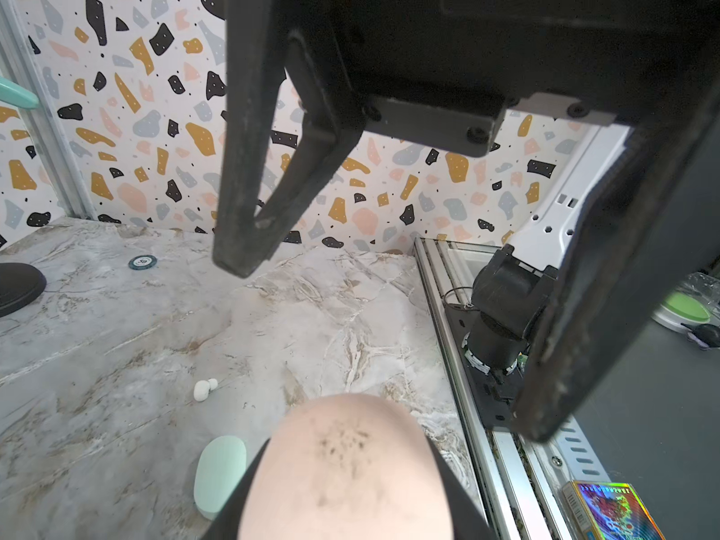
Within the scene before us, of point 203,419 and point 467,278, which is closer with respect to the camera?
point 203,419

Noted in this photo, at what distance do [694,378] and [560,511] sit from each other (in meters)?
0.342

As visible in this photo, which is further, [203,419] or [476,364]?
[476,364]

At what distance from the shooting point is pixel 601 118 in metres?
0.091

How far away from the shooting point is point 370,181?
63.0 centimetres

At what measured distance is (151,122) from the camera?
563 mm

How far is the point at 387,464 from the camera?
6.6 cm

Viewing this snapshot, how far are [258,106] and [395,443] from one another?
0.086m

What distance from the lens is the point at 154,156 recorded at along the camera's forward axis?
1.947 feet

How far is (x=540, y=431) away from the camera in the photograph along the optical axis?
5.7cm

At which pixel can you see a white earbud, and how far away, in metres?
(203, 389), 0.319 metres

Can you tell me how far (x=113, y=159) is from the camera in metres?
0.592

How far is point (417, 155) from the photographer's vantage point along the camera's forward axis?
60.6cm

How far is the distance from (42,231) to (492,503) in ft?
2.612

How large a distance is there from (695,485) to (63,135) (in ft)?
3.465

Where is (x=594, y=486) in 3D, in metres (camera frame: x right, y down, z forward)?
(0.222, 0.193, 0.288)

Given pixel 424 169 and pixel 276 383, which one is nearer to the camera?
pixel 276 383

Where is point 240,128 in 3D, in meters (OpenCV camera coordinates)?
(-0.031, -0.034, 0.078)
